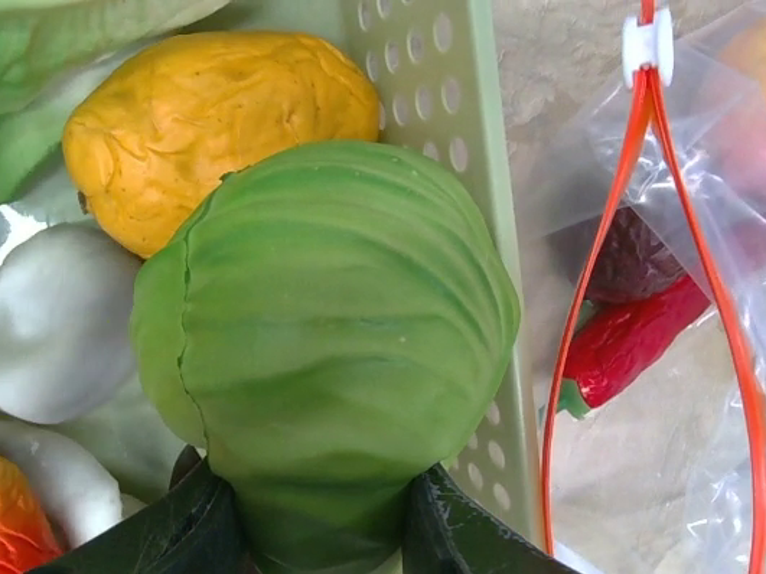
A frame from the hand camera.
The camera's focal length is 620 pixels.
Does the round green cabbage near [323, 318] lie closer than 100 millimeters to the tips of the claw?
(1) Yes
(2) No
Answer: (1)
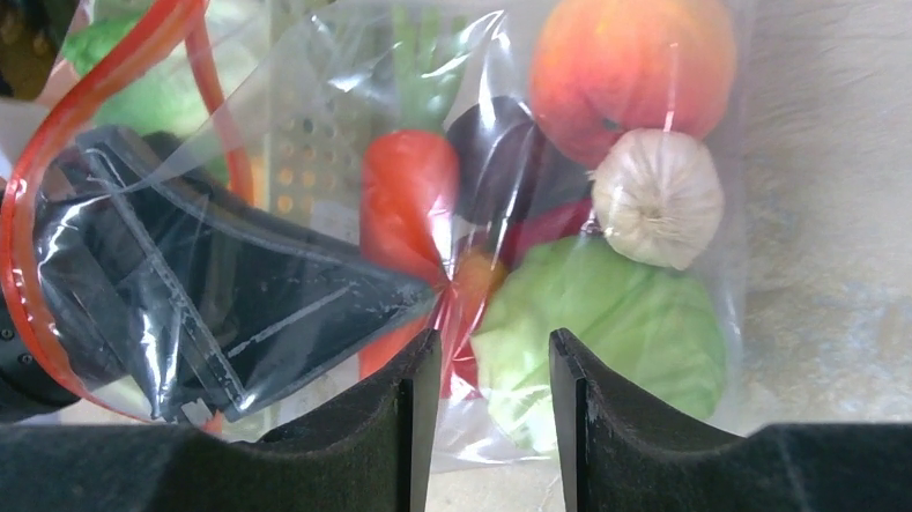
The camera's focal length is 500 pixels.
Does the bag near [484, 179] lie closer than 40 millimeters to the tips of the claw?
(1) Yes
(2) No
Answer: (2)
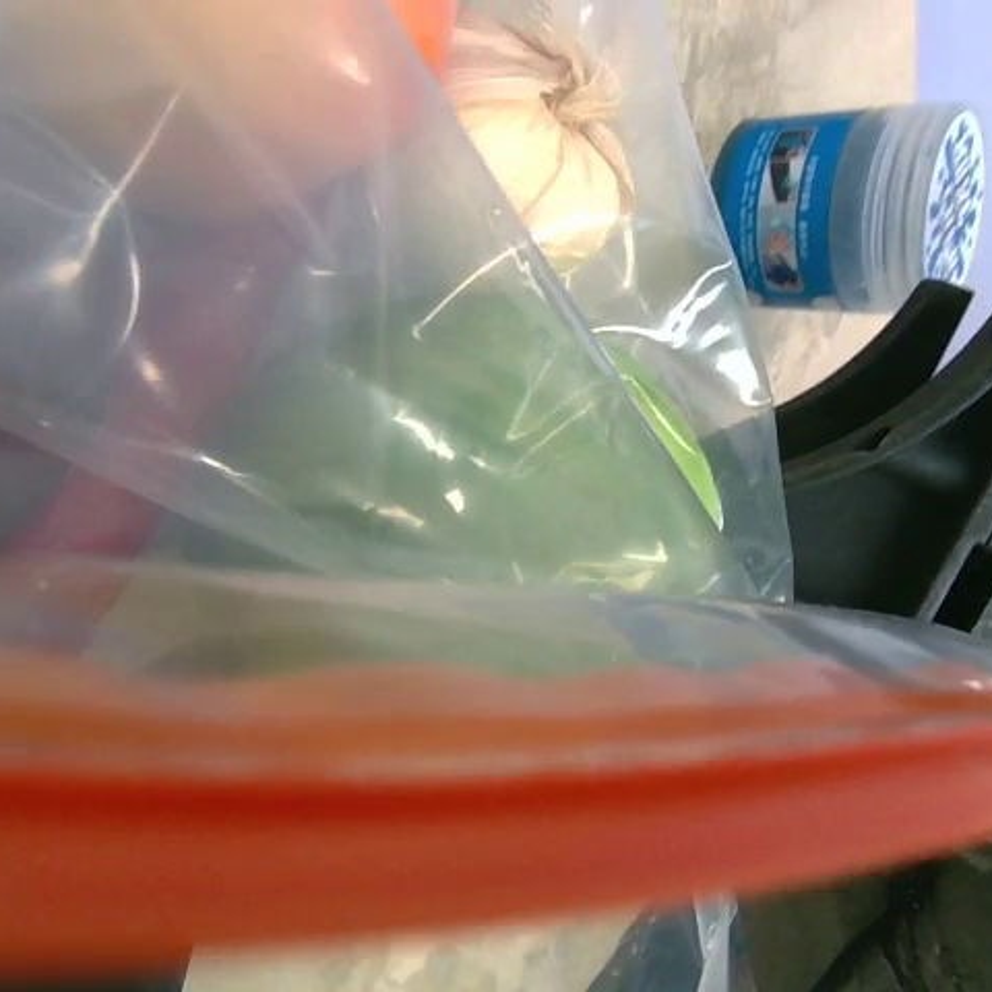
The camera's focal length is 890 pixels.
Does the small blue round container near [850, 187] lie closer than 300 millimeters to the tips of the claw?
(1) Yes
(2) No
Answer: (1)
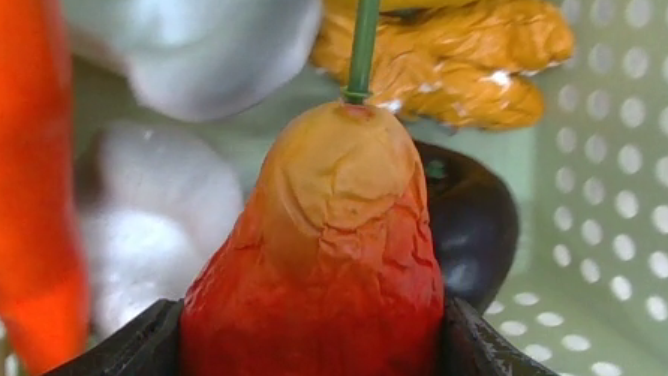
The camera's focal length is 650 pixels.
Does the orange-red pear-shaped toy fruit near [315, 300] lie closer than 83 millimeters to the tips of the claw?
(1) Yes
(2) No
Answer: (1)
